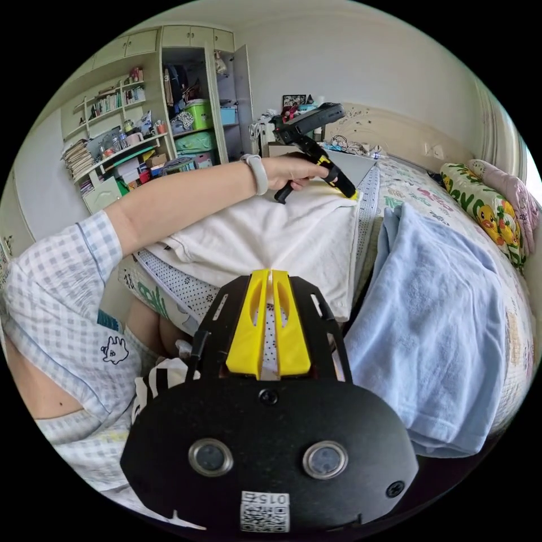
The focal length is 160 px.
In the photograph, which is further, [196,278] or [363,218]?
[363,218]

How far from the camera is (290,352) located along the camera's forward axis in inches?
2.53

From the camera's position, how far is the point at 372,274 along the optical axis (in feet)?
0.806

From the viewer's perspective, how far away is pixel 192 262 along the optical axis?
0.259 meters

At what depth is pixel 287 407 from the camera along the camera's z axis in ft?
0.133

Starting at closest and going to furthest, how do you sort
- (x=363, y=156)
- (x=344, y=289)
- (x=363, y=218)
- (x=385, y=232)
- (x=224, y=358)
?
(x=224, y=358) < (x=344, y=289) < (x=385, y=232) < (x=363, y=218) < (x=363, y=156)

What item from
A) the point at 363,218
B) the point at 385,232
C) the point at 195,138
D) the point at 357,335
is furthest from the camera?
the point at 195,138

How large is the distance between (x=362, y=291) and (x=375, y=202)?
0.380 m

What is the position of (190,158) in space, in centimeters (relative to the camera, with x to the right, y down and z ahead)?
(-97.5, -141.3, 152.3)

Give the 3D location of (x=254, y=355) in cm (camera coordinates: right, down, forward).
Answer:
(-0.7, 3.5, 6.3)

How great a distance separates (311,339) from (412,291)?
194 mm

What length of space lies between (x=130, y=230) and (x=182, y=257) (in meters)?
0.104

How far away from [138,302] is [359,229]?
729 mm

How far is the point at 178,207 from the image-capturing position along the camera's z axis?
22.1 cm

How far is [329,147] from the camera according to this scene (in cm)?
142.7

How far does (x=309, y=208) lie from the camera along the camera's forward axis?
1.072 ft

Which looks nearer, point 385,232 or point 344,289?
point 344,289

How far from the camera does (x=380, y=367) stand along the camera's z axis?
13.0 cm

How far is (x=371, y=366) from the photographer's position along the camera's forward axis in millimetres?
136

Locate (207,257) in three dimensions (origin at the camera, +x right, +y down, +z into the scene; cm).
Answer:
(-10.0, -2.7, 24.4)

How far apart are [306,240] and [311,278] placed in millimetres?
77

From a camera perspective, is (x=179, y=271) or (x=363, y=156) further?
(x=363, y=156)

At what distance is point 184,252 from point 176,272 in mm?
44
